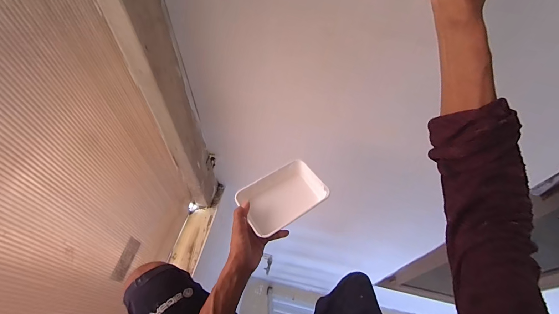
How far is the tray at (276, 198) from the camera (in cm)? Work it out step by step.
Edges: (247, 220), (316, 174)
Physical size ≈ 16.8 cm
Size in pixels = √((316 − 247)² + (220 − 174)²) = 83 px
Focal length ≈ 270 px
Distance = focal length × physical size ÷ size in pixels = 270 × 16.8 ÷ 83 = 54.7 cm
